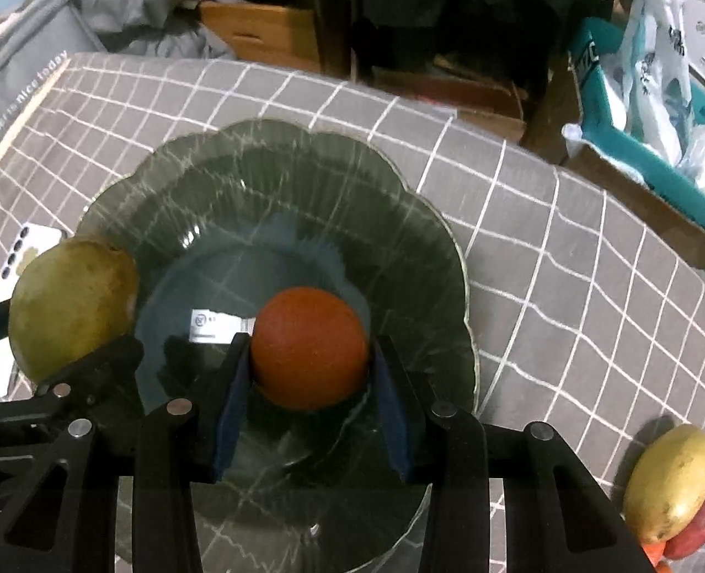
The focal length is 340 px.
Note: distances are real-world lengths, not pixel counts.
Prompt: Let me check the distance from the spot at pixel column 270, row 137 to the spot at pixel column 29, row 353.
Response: 16.1 centimetres

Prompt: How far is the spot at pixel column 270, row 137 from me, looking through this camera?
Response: 16.6 centimetres

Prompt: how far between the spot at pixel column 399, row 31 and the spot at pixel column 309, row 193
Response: 52.2 centimetres

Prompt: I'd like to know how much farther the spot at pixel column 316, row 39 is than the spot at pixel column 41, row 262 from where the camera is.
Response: 44.4 centimetres

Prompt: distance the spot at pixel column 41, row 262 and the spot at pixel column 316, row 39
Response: 65.5 centimetres

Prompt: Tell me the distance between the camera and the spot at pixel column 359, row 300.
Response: 17.6 centimetres

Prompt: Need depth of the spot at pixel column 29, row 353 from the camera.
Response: 9.2 centimetres

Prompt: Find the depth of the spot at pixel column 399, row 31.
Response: 48.2 centimetres

